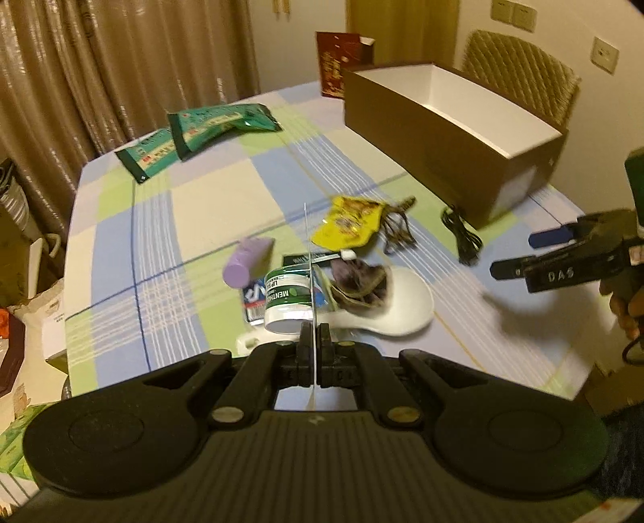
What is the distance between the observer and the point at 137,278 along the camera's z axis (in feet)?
1.11

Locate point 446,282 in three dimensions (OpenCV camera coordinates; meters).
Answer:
(0.146, 0.029, 0.313)

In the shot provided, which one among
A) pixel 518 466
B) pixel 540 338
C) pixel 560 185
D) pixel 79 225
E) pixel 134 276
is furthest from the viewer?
pixel 560 185

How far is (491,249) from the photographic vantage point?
0.34m

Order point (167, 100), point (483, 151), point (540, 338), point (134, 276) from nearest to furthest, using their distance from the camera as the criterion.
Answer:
point (540, 338), point (483, 151), point (134, 276), point (167, 100)

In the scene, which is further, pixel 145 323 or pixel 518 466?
pixel 145 323

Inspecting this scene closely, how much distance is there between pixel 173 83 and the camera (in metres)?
1.17

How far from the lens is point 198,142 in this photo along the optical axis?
1.626ft

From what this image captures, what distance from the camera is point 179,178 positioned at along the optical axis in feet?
1.52

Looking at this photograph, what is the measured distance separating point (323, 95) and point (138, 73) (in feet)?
3.52

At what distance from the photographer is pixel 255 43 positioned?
1.17 meters

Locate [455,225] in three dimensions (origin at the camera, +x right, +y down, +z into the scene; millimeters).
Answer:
(178, -40, 353)

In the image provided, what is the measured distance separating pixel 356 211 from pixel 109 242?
0.37 meters

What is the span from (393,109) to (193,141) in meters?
0.35

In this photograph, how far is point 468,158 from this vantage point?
318mm

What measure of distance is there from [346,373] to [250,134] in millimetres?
541

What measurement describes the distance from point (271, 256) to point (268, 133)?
30.3 centimetres

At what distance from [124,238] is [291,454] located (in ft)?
1.45

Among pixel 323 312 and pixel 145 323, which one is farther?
pixel 145 323

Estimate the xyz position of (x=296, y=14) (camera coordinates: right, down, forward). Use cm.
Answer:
(-7.1, -83.9, 79.3)

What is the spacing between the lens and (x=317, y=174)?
448mm

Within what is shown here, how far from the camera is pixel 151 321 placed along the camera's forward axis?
299 millimetres

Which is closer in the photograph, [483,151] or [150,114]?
[483,151]
